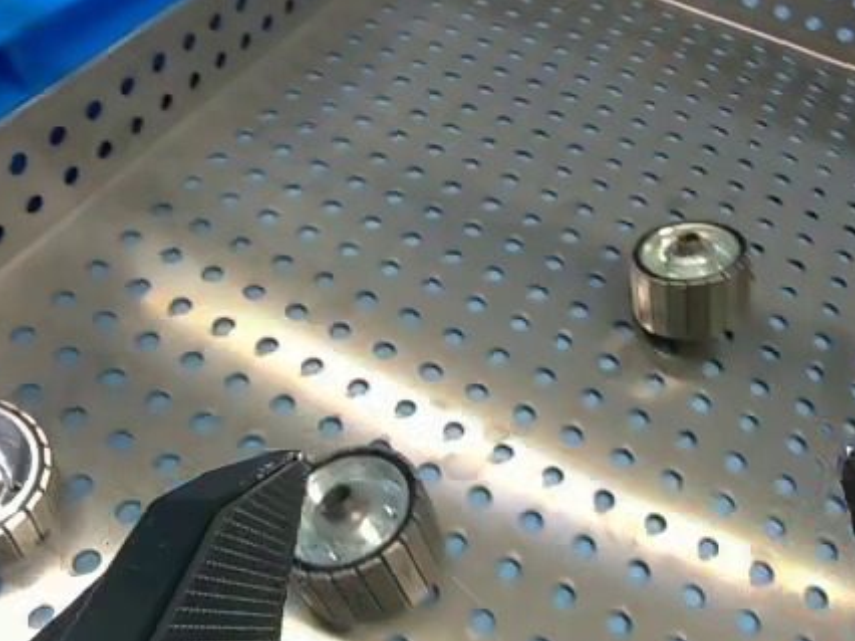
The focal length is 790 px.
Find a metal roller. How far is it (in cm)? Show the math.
Location: (366, 555)
Edges: (362, 622), (376, 449)
Size in the image = √((376 - 362)² + (622 - 449)²) = 174 px
Actual size ≈ 4.1 cm
Distance from the camera = focal length · actual size / size in the image = 790 · 4.1 / 174 = 18.6 cm
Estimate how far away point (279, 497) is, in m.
0.093
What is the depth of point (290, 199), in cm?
28.6
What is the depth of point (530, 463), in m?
0.234
